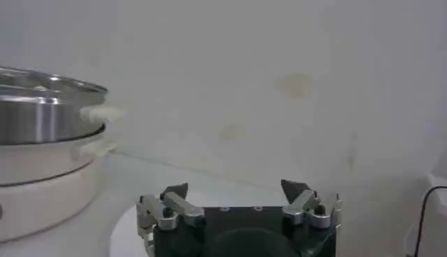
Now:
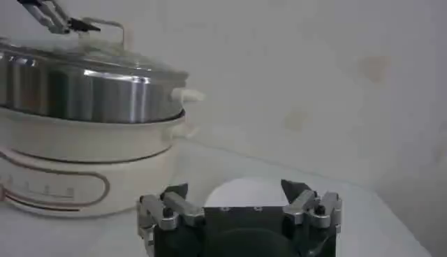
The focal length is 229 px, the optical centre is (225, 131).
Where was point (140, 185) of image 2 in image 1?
[54, 205]
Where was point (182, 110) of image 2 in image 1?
[102, 126]
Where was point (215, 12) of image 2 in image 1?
[154, 31]
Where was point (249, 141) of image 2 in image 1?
[190, 155]
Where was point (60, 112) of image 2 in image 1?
out of view
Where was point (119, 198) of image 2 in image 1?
[26, 220]
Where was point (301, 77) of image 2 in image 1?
[235, 95]
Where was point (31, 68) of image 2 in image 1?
out of view
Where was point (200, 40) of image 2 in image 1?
[140, 57]
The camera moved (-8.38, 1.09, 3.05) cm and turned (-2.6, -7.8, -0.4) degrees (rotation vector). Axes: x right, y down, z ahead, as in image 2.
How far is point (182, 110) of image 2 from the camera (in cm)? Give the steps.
Match in image 1: (102, 126)
Lens distortion: small
Corrected for the turn = (102, 126) rotated by (2.6, 7.8, 0.4) degrees = (140, 115)
Parallax in x = 140 - 182 = -42 px
Pixels from centre = 140 - 225 = -85 px
Depth = (focal length * move right - pixels from centre * move ahead) / parallax = (229 * (-8.38) - (-85) * 3.05) / (-42) = (-1919.02 - (-259.25)) / (-42) = -1659.77 / (-42) = 39.5 cm
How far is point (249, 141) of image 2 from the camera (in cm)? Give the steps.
Match in image 1: (190, 155)
Lens distortion: small
Corrected for the turn = (190, 155) rotated by (2.6, 7.8, 0.4) degrees = (221, 144)
Parallax in x = 221 - 249 = -28 px
Pixels from centre = 221 - 225 = -4 px
Depth = (focal length * move right - pixels from centre * move ahead) / parallax = (229 * (-8.38) - (-4) * 3.05) / (-28) = (-1919.02 - (-12.2)) / (-28) = -1906.82 / (-28) = 68.1 cm
